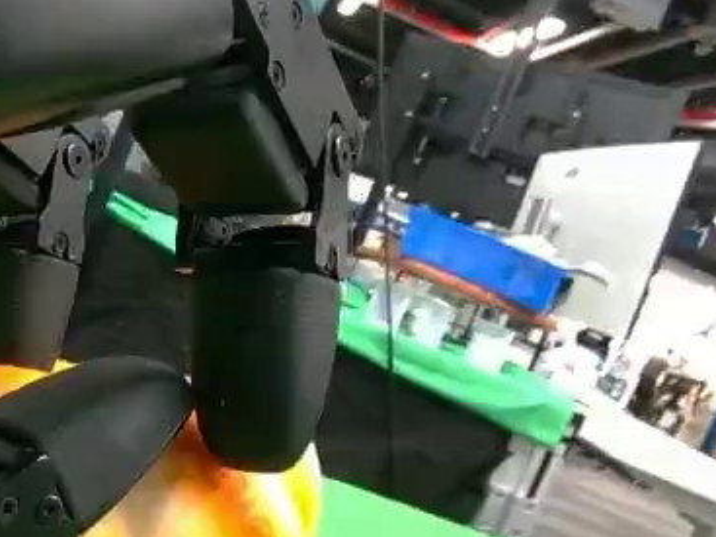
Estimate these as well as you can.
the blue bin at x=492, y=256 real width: 7 centimeters.
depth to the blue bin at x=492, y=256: 109 centimeters.
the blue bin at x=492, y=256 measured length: 24 centimeters.
